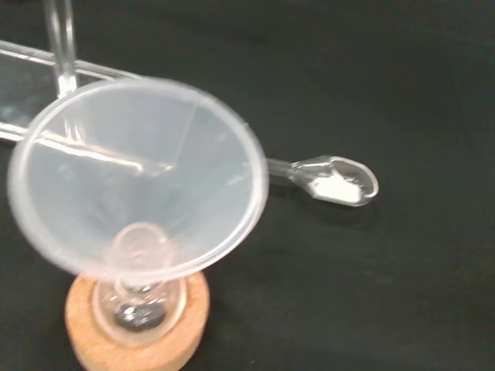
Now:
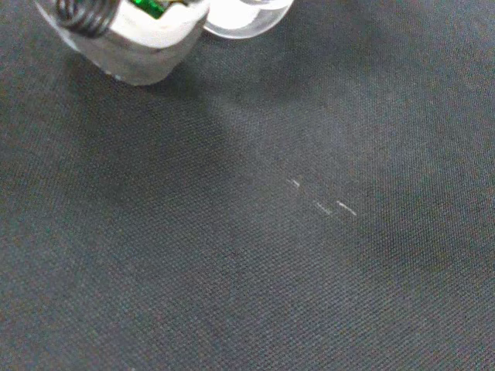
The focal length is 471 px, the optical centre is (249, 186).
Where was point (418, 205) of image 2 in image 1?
[413, 279]
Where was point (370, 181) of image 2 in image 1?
[395, 271]
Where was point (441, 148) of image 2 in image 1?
[421, 257]
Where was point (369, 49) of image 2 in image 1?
[389, 218]
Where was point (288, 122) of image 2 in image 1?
[363, 250]
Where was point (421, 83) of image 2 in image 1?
[411, 231]
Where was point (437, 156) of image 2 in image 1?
[420, 260]
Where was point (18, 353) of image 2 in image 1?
[299, 325]
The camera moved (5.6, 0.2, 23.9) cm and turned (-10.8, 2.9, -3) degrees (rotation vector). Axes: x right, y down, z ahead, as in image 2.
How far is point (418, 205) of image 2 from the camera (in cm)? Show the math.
Same point in image 1: (413, 279)
Lens distortion: small
With the camera's turn undone = (413, 279) rotated by (10.8, -2.9, 3) degrees = (381, 196)
Shift in x = 381 - 418 = -37 px
Pixels from centre = 381 - 249 = 132 px
Depth = (focal length · move right - pixels from centre · move ahead) / shift = (471 · 5.6 - 132 · 23.9) / (-37) = (2637.6 - 3154.8) / (-37) = -517.2 / (-37) = 14.0 cm
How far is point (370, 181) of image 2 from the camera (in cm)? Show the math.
Same point in image 1: (395, 271)
Lens distortion: small
With the camera's turn undone = (395, 271) rotated by (10.8, -2.9, 3) degrees = (365, 187)
Shift in y = 187 - 181 = 6 px, too small to triangulate
Depth ≈ 12.8 cm
